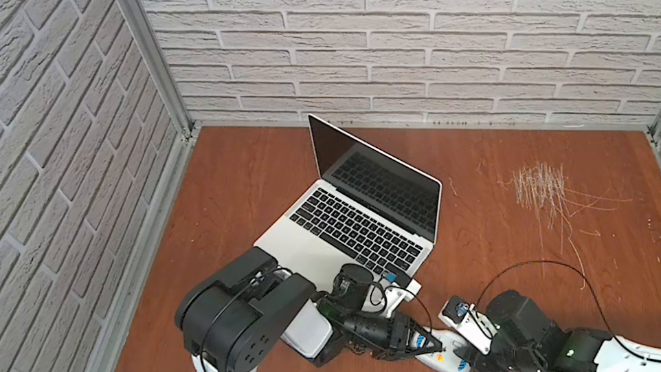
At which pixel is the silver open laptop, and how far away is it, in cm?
(369, 207), 106.7 cm
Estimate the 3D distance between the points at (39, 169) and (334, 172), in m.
0.546
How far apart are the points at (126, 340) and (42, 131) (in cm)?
39.6
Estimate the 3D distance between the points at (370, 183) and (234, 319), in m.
0.619
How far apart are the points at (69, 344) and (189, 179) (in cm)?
40.2
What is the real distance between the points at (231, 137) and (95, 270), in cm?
43.2
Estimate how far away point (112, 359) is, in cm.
89.3
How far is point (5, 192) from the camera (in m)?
0.693
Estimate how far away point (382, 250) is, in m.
1.003
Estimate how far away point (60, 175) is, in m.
0.808
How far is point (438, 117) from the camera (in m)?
1.259
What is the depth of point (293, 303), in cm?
54.6
